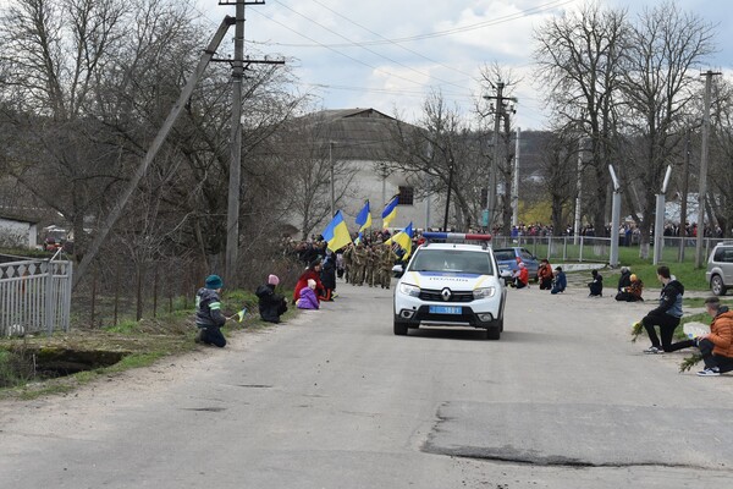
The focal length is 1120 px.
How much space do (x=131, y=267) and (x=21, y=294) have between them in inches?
355

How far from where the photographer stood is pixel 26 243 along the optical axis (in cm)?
5728

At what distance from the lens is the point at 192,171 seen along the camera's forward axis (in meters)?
34.2

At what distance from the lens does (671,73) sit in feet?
200

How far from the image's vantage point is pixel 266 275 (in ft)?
104

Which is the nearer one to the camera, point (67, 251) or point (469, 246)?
point (469, 246)

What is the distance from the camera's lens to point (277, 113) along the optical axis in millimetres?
34688

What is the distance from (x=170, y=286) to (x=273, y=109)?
10.0 m

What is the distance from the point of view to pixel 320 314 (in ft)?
86.0

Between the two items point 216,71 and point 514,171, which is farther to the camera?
point 514,171

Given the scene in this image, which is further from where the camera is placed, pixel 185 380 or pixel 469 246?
pixel 469 246

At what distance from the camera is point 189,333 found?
1798 cm

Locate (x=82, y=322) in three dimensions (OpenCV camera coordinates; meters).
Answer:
(-5.54, 1.51, 21.78)

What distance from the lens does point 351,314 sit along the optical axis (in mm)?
26766

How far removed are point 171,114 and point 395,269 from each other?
7.45 metres

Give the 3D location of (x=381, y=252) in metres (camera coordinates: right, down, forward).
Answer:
(0.58, 0.30, 42.50)

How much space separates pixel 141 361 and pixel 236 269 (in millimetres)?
16574

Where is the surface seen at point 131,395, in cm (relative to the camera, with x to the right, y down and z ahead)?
(-234, 150, 1109)

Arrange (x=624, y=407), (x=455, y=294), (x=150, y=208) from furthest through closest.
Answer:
1. (x=150, y=208)
2. (x=455, y=294)
3. (x=624, y=407)

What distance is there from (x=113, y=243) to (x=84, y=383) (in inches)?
659

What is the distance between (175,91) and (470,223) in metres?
42.3

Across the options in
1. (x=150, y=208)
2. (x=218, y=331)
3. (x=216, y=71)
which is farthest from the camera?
(x=216, y=71)

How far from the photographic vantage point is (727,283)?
119 ft
